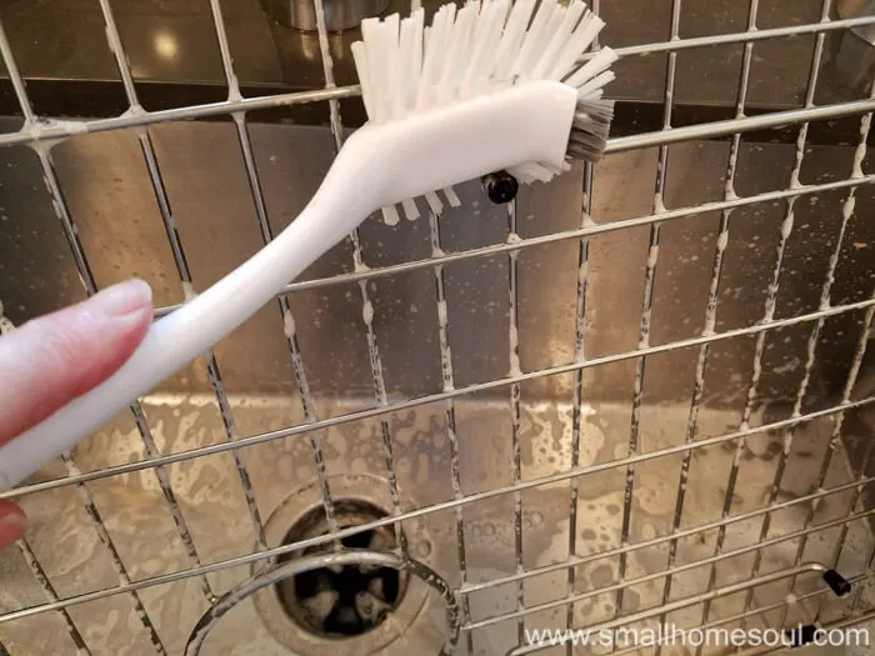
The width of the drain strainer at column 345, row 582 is 8cm.
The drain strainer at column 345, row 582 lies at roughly 72cm from the camera.
